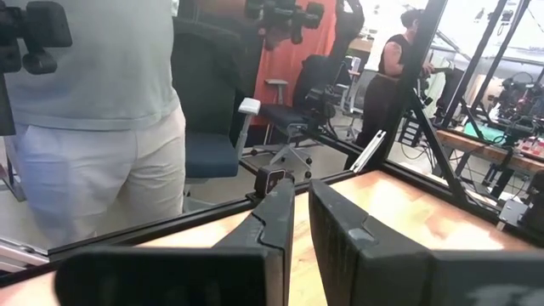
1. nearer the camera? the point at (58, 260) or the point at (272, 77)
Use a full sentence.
For the point at (58, 260) versus the point at (272, 77), closer to the camera is the point at (58, 260).
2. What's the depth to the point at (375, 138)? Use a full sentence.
The camera sees the point at (375, 138) at a depth of 31.0 in.
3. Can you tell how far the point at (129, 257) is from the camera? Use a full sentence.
The point at (129, 257) lies at roughly 1.3 in from the camera.
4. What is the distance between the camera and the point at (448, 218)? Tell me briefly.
The point at (448, 218) is at a depth of 23.7 in.
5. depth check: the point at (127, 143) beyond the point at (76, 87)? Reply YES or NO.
YES
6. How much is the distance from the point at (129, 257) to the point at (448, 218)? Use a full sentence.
Between the point at (129, 257) and the point at (448, 218), the distance is 27.9 in.
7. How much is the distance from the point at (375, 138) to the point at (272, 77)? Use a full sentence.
The segment joining the point at (375, 138) and the point at (272, 77) has a length of 62.5 in.
